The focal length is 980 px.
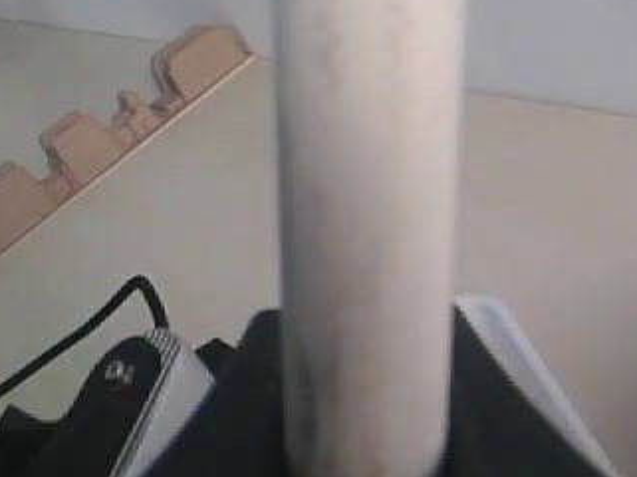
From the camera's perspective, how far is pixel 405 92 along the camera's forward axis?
0.066 metres

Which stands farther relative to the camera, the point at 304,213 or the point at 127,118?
the point at 127,118

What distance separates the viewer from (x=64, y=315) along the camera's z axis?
783 mm

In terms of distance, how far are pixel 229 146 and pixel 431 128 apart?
0.819m

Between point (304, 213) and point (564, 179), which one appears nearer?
point (304, 213)

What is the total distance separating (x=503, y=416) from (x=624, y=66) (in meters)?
0.594

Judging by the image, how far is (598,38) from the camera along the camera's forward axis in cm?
63.9

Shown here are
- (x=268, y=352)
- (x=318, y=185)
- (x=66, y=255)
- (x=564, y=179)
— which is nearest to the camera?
(x=318, y=185)

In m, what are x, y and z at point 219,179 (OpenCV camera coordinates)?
(-0.085, -0.050, 0.839)

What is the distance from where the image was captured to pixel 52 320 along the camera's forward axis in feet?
2.568

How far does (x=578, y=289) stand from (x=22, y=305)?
46.9 cm

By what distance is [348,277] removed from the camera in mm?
73

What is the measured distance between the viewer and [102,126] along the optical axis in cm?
94.1

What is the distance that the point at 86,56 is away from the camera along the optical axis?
1208mm

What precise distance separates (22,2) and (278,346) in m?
1.378

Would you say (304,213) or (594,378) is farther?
(594,378)

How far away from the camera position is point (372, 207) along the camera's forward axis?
0.230 feet

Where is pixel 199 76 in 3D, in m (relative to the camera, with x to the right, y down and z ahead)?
(-0.121, -0.163, 0.980)

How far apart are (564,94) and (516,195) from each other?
0.338 ft

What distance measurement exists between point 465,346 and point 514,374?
43.3 centimetres

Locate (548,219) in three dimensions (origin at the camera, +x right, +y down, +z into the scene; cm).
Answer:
(14.6, -1.2, 62.4)

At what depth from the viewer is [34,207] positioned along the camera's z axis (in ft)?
3.018

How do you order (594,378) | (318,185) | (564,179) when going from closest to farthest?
(318,185) < (594,378) < (564,179)
